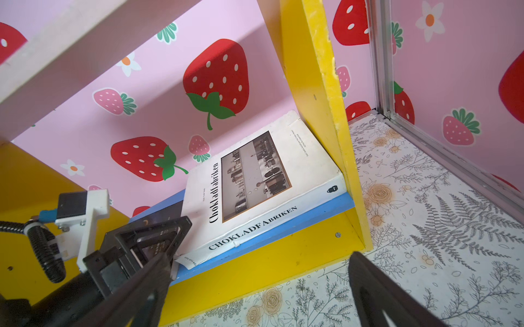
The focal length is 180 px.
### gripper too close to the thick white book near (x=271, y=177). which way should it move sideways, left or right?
left

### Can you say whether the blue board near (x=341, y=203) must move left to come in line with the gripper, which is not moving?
yes

